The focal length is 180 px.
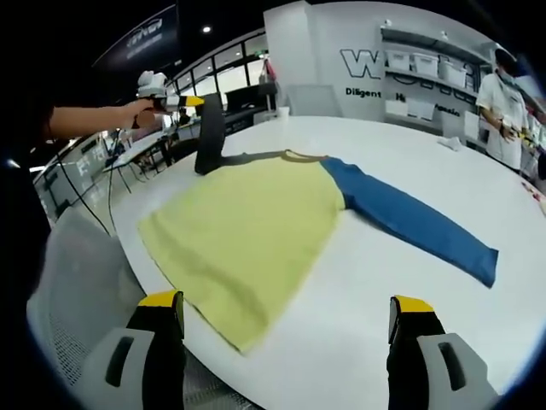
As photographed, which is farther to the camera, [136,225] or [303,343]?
[136,225]

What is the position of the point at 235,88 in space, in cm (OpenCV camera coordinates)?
(-107.6, -285.5, 329.3)

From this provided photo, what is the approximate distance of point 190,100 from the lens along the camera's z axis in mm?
327

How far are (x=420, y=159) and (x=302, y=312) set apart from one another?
541 millimetres

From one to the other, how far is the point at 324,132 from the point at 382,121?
2.097 meters

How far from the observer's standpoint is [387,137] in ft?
1.962

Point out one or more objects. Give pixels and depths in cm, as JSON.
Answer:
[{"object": "white table", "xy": [357, 342], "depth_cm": 12.4}, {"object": "shirt", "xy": [247, 222], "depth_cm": 27.3}, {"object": "dark sleeve", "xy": [209, 137], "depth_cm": 41.5}]

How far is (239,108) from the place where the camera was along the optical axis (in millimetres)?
2338

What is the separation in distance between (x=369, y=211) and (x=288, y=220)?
124 millimetres

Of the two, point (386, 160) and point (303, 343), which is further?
point (386, 160)

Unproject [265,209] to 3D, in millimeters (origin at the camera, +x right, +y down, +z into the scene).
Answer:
(-28, -7, 294)

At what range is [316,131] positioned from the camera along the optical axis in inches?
26.84

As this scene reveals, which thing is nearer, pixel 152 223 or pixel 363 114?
pixel 152 223

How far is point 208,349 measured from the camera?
130 millimetres

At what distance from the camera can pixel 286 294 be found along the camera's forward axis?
0.578 feet

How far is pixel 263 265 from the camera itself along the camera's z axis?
0.682 ft

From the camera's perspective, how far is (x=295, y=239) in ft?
0.775

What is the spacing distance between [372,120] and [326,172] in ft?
8.037
